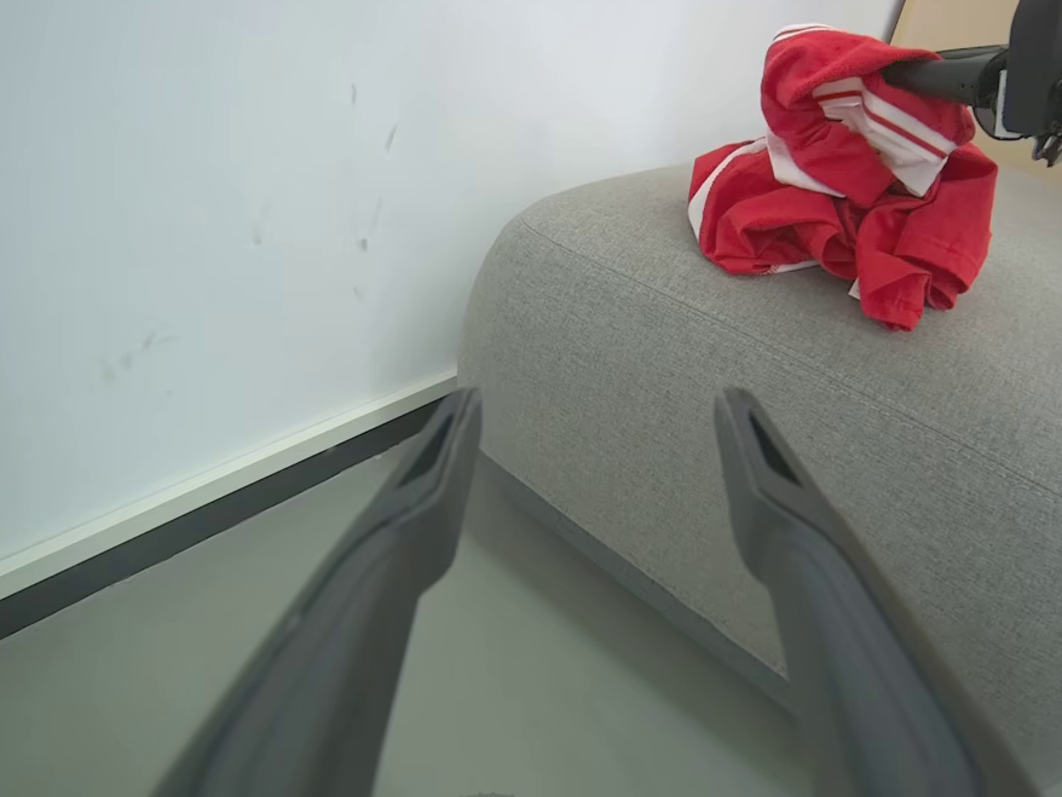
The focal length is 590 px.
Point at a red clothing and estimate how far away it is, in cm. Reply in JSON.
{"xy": [847, 206], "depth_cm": 37.8}
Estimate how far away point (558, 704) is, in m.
0.479
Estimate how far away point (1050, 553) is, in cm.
30.6
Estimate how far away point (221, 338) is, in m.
0.460
